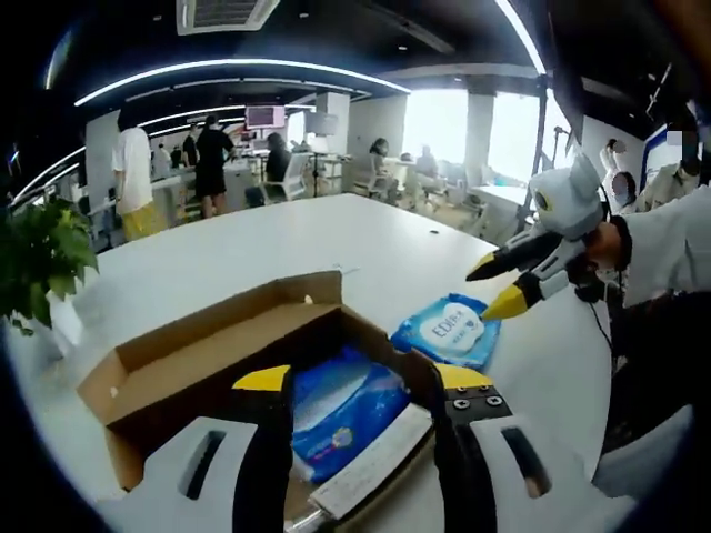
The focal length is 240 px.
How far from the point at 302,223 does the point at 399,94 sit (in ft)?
18.836

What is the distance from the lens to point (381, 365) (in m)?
0.222

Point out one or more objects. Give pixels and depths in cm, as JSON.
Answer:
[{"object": "open brown cardboard box", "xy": [211, 350], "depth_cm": 21.1}]

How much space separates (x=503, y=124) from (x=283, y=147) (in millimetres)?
4043

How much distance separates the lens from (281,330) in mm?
217

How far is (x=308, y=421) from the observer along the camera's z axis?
0.522ft

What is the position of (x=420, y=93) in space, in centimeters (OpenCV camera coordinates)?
(132.4, -402.5, 432.3)

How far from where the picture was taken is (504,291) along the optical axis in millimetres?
200

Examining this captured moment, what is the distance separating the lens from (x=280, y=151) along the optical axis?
2.338m

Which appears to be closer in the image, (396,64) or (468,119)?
(396,64)

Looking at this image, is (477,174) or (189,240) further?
(477,174)

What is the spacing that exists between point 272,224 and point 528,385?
0.763m

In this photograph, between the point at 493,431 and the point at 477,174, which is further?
the point at 477,174

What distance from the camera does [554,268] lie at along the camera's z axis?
0.561ft

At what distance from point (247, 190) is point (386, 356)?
2847mm

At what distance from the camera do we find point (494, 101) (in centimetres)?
330.3

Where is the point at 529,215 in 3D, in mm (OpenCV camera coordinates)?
(670, -200, 766)

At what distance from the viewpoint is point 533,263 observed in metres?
0.228
